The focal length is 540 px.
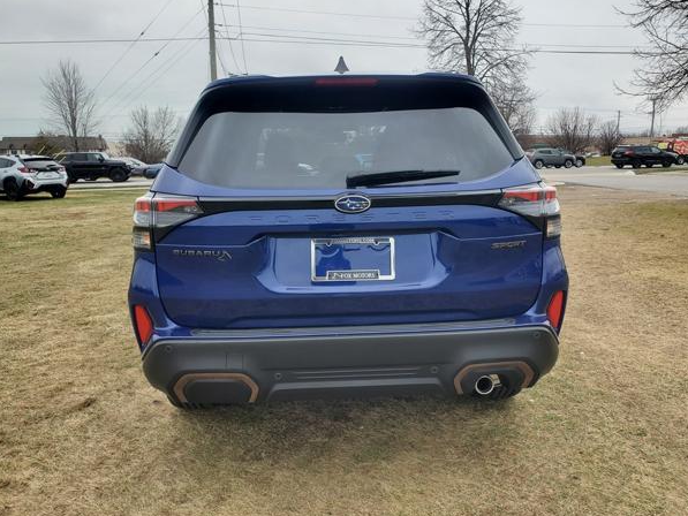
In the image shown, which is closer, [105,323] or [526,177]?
[526,177]

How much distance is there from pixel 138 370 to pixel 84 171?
105ft

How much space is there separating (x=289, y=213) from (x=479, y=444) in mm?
1596

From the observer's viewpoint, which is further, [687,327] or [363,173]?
[687,327]

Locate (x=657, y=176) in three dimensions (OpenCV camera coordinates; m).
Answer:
(16.38, -4.25, 28.08)

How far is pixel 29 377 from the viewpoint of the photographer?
376cm

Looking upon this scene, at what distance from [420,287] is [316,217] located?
20.8 inches

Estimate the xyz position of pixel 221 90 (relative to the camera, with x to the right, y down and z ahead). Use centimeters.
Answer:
(-56, -77, 246)

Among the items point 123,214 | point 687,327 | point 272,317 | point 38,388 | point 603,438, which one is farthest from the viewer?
point 123,214

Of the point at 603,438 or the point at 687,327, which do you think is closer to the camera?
the point at 603,438

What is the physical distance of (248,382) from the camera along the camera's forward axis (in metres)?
2.30

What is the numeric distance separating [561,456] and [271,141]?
2.09 metres

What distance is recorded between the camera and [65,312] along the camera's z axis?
5.31m

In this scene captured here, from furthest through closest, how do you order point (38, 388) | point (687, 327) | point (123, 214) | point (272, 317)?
1. point (123, 214)
2. point (687, 327)
3. point (38, 388)
4. point (272, 317)

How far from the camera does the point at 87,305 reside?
5.54m

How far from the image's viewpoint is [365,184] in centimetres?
230

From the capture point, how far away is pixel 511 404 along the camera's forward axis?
10.7 feet

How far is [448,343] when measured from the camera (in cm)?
229

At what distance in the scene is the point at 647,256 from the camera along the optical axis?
7579 millimetres

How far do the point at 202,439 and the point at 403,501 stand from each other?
3.85 ft

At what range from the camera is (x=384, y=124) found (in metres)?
2.47

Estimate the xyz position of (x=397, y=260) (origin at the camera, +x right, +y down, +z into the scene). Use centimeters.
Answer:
(23, 1, 229)

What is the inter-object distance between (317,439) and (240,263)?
1.19m
